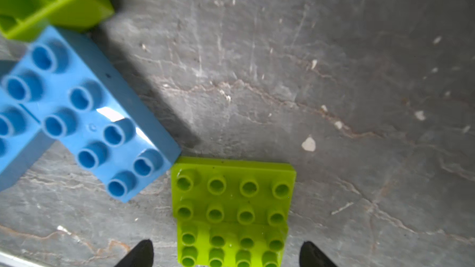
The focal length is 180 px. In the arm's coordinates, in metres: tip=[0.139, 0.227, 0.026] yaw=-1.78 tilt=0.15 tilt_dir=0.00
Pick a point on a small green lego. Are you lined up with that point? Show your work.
Small green lego: at (232, 197)
Where the gripper would land: (225, 242)
Gap right in the picture ≈ 0.004 m
Gap up in the picture ≈ 0.025 m
Picture right, in the arm's axes = (cos(yaw), sin(yaw)) = (cos(-1.78), sin(-1.78)) = (-0.208, -0.978)
Picture up, in the arm's axes = (-sin(yaw), cos(yaw)) = (0.978, -0.208)
Move = gap right · picture right + gap up · picture up = 0.004 · (-0.208, -0.978) + 0.025 · (0.978, -0.208) = (0.024, -0.009) m
Goal = tip + move = (0.139, 0.227) + (0.024, -0.009) = (0.163, 0.218) m
Distance to move = √(0.024² + (-0.009)²) = 0.026 m
Lined up (within 0.02 m)? 0.026 ≥ 0.02, so no
